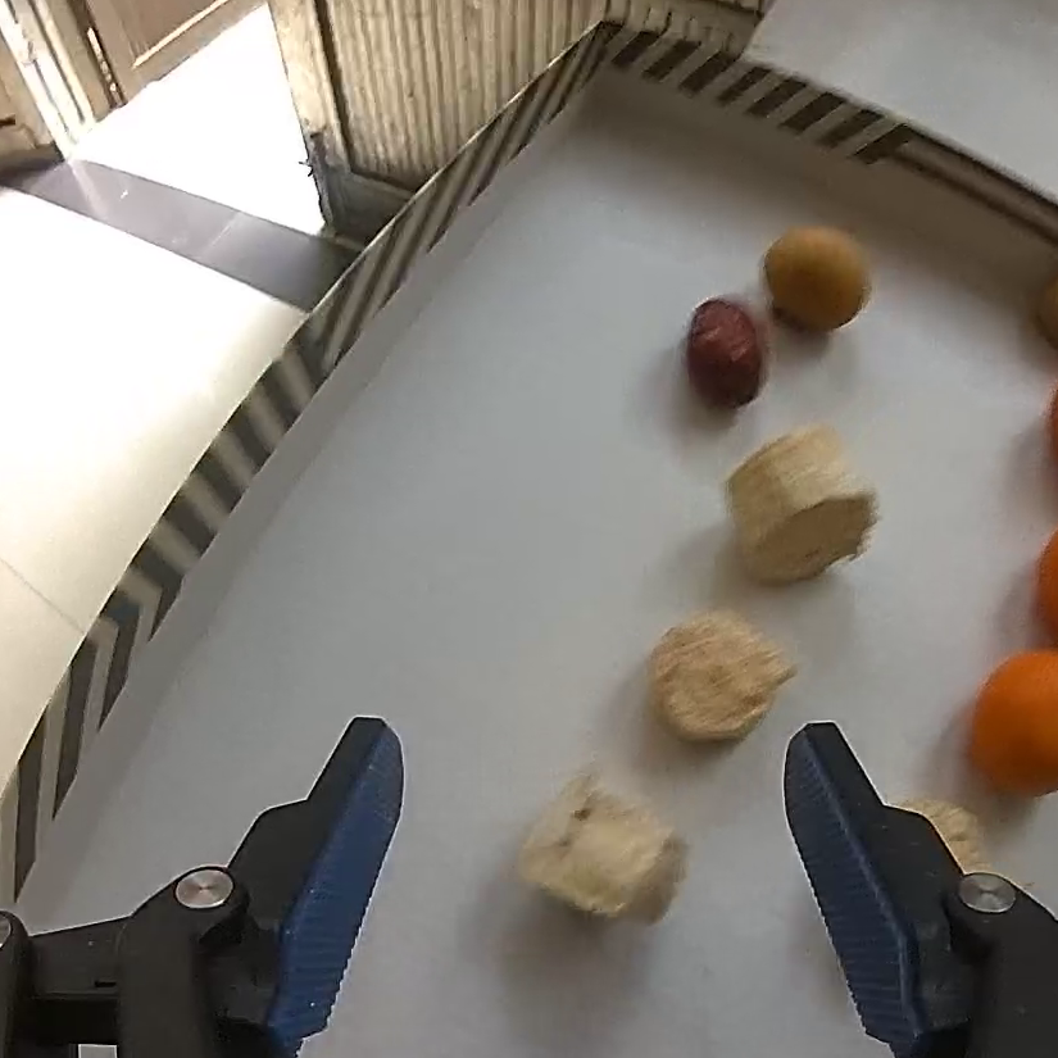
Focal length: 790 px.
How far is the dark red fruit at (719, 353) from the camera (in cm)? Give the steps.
Actual size ~ 1.9 cm
Opposite edges: (685, 353), (763, 353)
Size in pixels = 763 - 685 = 78 px
Depth = focal length * actual size / size in pixels = 790 * 1.9 / 78 = 19.2 cm
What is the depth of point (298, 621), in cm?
16.5
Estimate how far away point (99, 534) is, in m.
1.003
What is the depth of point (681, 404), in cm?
19.1
